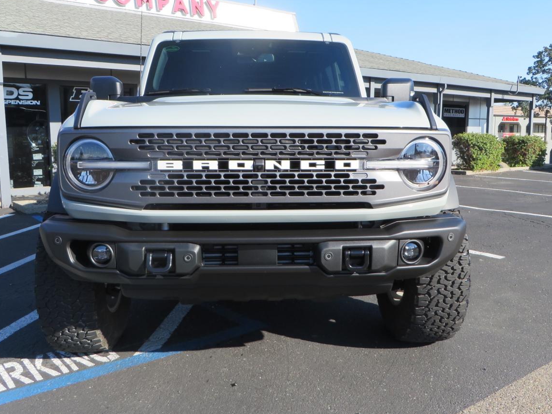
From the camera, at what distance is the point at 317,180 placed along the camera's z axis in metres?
2.34

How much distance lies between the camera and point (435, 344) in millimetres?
3146

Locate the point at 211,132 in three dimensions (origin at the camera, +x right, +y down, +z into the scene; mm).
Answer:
(-292, -341, 2288)

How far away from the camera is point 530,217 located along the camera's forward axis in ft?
25.3

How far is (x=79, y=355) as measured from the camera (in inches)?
119

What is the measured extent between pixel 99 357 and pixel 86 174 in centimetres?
125

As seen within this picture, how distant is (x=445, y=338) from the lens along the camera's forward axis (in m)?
3.02

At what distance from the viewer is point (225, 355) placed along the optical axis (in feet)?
9.83

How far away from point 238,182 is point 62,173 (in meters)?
0.84

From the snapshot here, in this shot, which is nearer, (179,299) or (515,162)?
(179,299)

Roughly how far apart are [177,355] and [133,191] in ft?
3.94

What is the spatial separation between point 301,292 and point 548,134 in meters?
62.5

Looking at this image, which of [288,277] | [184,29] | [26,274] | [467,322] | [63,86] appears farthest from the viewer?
[184,29]

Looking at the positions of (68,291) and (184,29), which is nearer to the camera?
(68,291)

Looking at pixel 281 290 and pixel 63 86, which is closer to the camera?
pixel 281 290

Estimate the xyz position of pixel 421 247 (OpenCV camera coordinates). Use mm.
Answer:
(684, 191, 2379)

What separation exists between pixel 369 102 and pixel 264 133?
95cm

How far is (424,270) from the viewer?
240 cm

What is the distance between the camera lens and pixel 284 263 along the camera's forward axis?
2.30m

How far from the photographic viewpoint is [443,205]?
2.47 metres

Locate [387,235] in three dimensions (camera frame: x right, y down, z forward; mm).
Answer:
(503, 129, 2283)

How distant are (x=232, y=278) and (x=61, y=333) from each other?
1.14 meters

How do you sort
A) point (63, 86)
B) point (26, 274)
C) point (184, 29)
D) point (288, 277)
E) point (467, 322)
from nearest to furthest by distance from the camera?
point (288, 277) → point (467, 322) → point (26, 274) → point (63, 86) → point (184, 29)
